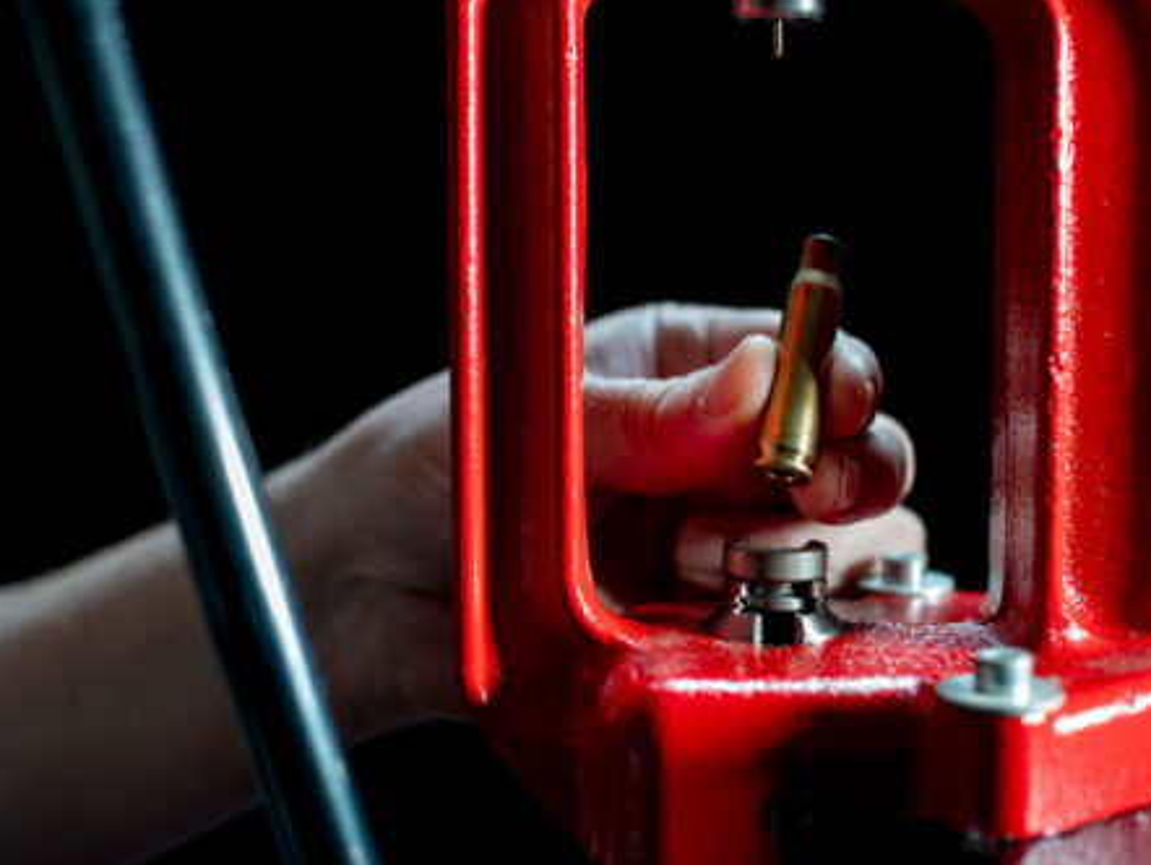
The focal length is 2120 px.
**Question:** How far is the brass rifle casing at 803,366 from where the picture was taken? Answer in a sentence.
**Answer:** The brass rifle casing at 803,366 has a depth from the camera of 41.4 cm.

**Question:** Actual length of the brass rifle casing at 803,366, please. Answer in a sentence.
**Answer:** From one end to the other, the brass rifle casing at 803,366 is roughly 4.9 cm.

